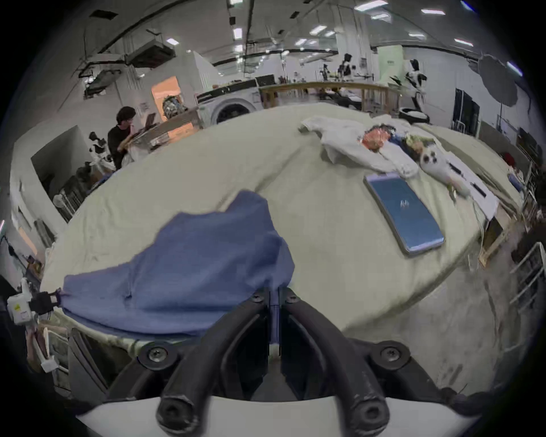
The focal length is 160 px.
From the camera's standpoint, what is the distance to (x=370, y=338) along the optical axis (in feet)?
0.331

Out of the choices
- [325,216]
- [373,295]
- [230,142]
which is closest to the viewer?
[373,295]

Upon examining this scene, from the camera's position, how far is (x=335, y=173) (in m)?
0.266

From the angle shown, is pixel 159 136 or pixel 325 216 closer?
pixel 325 216

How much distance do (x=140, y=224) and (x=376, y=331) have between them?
0.440 metres

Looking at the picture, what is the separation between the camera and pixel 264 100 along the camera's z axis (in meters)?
1.305

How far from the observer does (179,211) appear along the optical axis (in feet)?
0.928

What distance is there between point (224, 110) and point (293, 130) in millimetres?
1245

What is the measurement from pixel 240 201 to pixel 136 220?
0.941ft

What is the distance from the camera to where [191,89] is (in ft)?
13.529

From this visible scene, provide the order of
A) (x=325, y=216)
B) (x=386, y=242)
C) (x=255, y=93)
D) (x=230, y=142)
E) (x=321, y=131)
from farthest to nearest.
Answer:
(x=255, y=93) > (x=230, y=142) > (x=321, y=131) > (x=325, y=216) > (x=386, y=242)

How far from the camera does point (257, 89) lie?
1187 millimetres

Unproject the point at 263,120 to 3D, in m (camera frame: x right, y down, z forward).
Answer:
(-0.044, -0.460, 0.666)

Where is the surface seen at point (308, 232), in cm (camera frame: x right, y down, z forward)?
(4.3, 1.6, 19.5)

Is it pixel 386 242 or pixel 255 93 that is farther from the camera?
pixel 255 93

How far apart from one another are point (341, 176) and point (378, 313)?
8.56 inches

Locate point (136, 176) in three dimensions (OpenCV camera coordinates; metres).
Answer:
(-0.609, -0.187, 0.539)

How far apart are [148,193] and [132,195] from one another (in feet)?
0.391

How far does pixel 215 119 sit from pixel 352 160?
59.76 inches

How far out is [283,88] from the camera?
1.229 meters

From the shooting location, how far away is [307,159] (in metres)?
0.312

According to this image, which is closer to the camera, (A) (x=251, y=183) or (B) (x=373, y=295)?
(B) (x=373, y=295)

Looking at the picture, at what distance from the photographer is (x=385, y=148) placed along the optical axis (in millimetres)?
260
